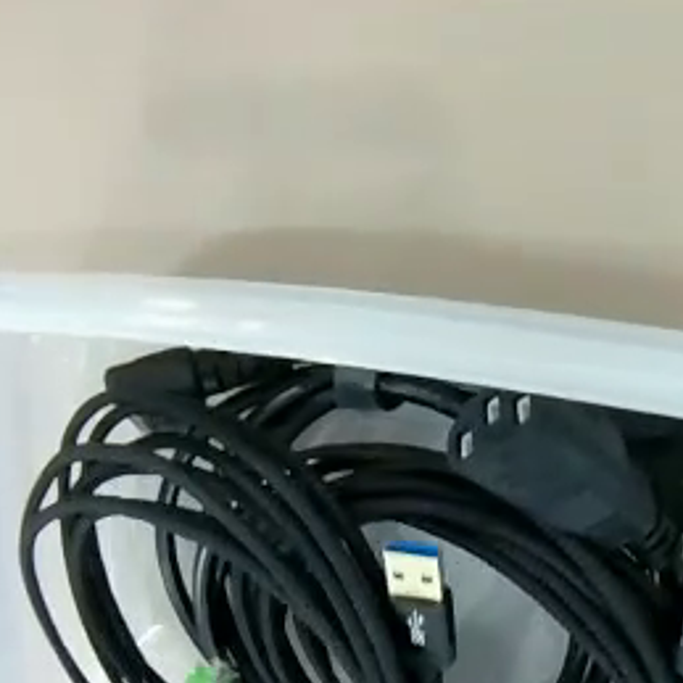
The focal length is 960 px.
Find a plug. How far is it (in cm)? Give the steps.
Pixel: (552, 454)
Endpoints: (453, 431), (652, 492)
Size in the image = sqrt((652 - 453)**2 + (492 - 431)**2) = 208 px
Physical size ~ 4.3 cm
Distance = focal length * physical size / size in the image = 960 * 4.3 / 208 = 19.8 cm
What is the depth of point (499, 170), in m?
0.258
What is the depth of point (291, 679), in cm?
25.6
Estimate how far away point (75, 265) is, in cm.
30.9
